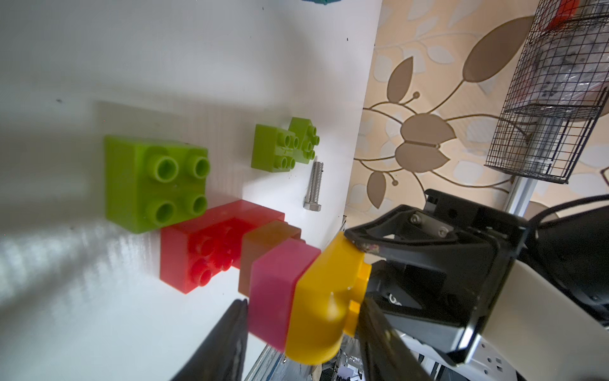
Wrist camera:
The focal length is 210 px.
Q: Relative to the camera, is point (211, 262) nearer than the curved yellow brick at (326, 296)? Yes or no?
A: no
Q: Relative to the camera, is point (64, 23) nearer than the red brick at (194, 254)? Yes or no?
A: yes
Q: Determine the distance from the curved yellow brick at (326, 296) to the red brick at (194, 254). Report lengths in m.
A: 0.066 m
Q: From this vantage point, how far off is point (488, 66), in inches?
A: 19.9 in
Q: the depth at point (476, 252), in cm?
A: 12.4 cm
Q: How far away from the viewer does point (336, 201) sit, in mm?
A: 491 mm
